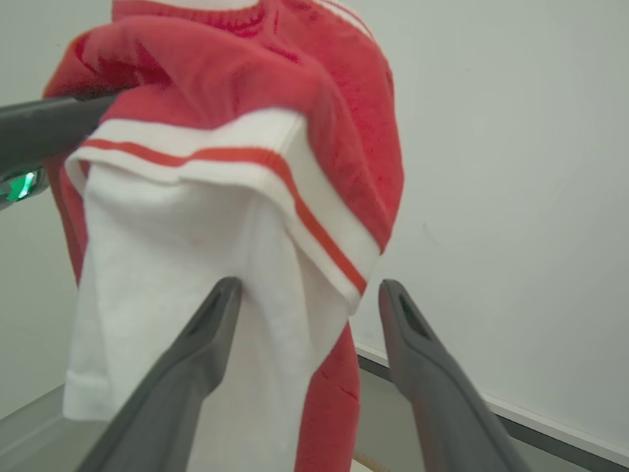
Operator: depth from camera for point column 424, row 100
A. 852 millimetres
B. 193 millimetres
C. 519 millimetres
D. 316 millimetres
Robot: C
Operator: How far into the scene is point column 618, row 355, counting from the camera?
A. 221 millimetres
B. 460 millimetres
C. 106 millimetres
Robot: B
Operator: camera to point column 55, row 346 distance pls
A. 640 millimetres
B. 322 millimetres
Robot: A
